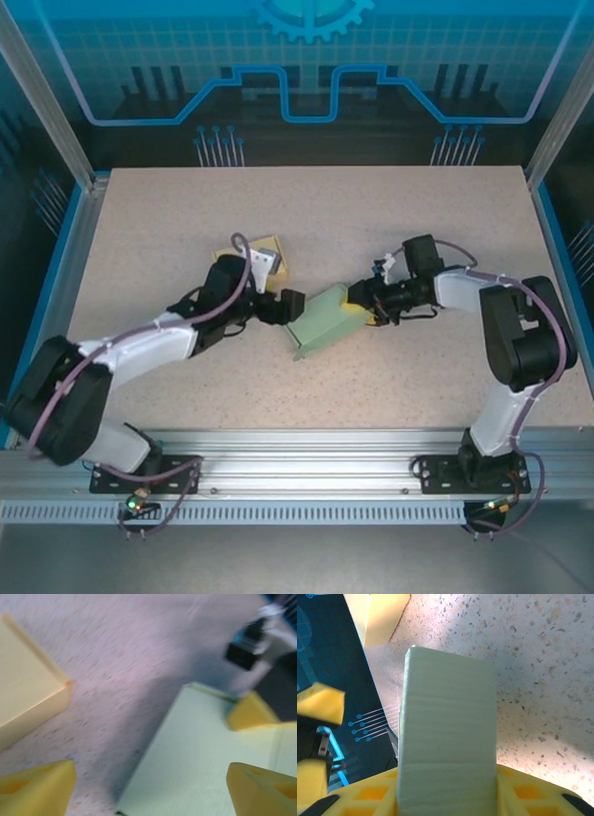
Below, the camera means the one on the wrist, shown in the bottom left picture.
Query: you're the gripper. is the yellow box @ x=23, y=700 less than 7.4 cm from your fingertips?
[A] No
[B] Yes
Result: [A]
